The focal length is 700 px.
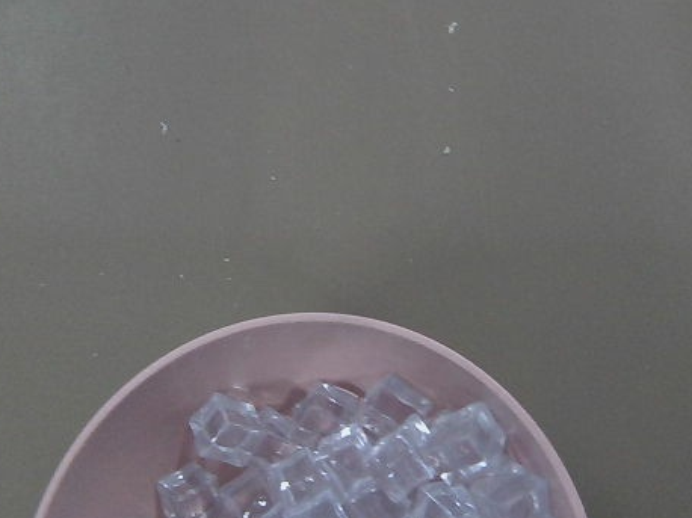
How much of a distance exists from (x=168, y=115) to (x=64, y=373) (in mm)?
148

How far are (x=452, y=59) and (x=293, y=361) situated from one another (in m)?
0.191

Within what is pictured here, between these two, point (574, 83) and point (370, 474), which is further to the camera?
point (574, 83)

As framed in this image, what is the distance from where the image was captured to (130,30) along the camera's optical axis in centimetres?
40.6

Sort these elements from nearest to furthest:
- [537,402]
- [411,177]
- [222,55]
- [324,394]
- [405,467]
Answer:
[405,467], [324,394], [537,402], [411,177], [222,55]

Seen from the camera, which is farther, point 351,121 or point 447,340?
point 351,121

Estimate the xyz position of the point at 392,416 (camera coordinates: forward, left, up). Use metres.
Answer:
(0.291, -0.019, -0.066)

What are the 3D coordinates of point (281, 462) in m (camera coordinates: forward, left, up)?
(0.287, 0.026, -0.084)

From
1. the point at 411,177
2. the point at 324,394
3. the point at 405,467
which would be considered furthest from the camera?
the point at 411,177

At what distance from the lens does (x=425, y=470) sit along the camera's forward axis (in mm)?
275

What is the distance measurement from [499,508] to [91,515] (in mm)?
157

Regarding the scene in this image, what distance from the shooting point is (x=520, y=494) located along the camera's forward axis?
260 millimetres

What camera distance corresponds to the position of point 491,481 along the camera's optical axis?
26.6cm

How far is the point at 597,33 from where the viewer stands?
1.228ft

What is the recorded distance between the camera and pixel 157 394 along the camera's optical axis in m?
0.274

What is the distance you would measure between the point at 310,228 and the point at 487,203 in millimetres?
92

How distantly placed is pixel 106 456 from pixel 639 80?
1.025 ft

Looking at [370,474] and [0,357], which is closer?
[370,474]

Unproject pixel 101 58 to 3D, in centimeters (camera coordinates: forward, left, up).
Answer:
(40.3, 13.7, 11.3)

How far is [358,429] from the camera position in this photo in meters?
0.289

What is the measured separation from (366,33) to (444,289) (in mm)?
149

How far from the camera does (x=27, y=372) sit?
0.364 metres

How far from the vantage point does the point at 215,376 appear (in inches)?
11.28
